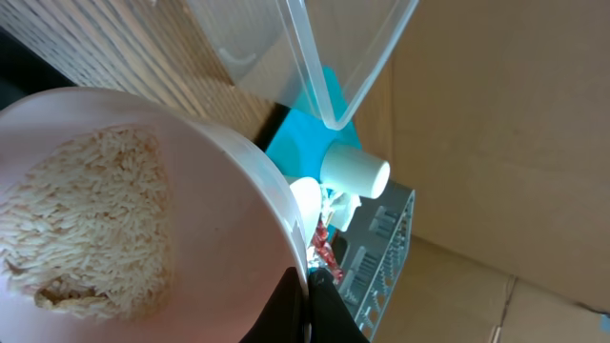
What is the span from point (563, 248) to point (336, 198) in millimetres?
712

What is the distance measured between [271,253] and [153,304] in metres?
0.054

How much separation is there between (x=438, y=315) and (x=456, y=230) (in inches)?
13.57

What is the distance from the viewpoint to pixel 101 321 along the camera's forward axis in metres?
0.114

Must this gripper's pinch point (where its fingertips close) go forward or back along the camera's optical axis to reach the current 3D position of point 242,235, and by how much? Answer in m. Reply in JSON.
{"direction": "forward", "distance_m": 0.019}

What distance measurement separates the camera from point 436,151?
2.442 ft

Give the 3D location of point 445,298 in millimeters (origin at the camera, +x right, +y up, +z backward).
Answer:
(520, -471, -1146)

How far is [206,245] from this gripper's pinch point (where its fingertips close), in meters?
0.046

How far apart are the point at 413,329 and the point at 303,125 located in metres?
1.063

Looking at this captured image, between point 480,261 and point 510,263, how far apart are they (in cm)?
11.6

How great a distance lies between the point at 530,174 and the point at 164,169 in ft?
2.477

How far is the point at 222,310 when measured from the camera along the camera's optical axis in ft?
0.406

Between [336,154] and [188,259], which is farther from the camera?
[336,154]

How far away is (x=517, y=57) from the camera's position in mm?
464

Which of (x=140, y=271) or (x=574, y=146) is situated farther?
(x=574, y=146)

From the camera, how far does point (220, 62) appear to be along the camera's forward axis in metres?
0.238

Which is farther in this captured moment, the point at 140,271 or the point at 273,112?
the point at 273,112

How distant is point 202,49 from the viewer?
0.220 m

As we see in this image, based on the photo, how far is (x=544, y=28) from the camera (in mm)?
414

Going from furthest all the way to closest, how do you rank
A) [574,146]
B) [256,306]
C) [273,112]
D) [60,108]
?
[574,146] → [273,112] → [256,306] → [60,108]

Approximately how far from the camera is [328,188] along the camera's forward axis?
18.64 inches

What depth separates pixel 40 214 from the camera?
0.328 ft

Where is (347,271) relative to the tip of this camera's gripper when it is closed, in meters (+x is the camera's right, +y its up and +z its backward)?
(0.081, -0.157, -0.504)

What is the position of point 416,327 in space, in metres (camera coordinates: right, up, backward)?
(0.404, -0.568, -1.127)

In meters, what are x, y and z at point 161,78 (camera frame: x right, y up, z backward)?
(-0.094, 0.061, -0.200)

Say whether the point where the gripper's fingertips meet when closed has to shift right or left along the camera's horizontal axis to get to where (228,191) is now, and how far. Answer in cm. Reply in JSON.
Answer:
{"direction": "left", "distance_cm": 2.7}

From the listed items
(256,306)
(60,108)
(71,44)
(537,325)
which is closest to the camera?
(60,108)
